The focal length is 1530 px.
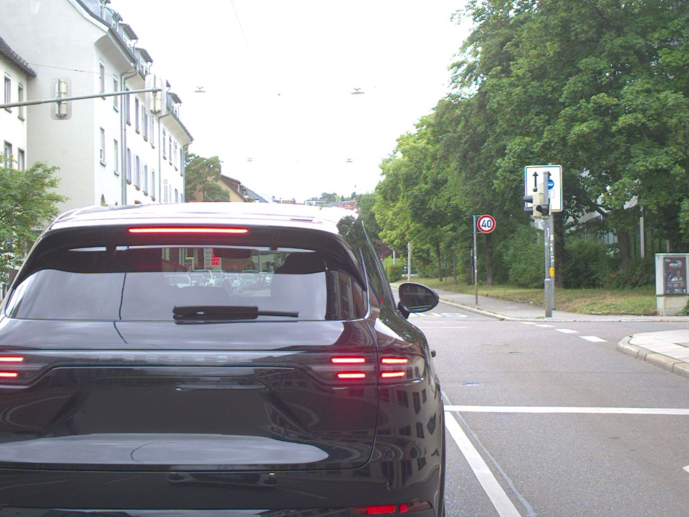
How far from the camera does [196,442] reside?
5.27 m

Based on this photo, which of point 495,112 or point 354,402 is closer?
point 354,402

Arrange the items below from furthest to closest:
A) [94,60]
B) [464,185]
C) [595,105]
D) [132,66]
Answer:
[132,66]
[94,60]
[464,185]
[595,105]

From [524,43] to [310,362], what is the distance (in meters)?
46.1

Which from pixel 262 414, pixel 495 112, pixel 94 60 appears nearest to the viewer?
pixel 262 414

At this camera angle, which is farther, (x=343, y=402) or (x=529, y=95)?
(x=529, y=95)

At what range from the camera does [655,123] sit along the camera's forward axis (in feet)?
131

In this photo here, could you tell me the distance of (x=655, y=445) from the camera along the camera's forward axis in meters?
11.8

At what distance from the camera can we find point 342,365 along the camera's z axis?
537 centimetres

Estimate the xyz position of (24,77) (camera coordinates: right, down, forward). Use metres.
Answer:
(-13.58, -7.63, 64.99)

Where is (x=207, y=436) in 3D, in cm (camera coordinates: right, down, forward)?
(-47, 61, 528)

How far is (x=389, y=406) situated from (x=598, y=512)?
3778 millimetres

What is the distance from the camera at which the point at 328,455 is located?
17.3 feet

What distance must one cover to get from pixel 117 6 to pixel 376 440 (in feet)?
221

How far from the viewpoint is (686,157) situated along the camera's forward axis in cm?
4016

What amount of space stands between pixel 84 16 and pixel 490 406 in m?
57.2

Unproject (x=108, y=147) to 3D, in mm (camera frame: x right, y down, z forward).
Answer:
(-10564, -4959, 68594)

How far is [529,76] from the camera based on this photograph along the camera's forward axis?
146 feet

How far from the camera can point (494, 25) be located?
53.6m

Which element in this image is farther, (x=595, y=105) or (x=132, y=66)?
(x=132, y=66)

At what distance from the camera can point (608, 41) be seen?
144 feet

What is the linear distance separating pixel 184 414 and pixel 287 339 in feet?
1.44

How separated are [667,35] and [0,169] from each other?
2379 cm
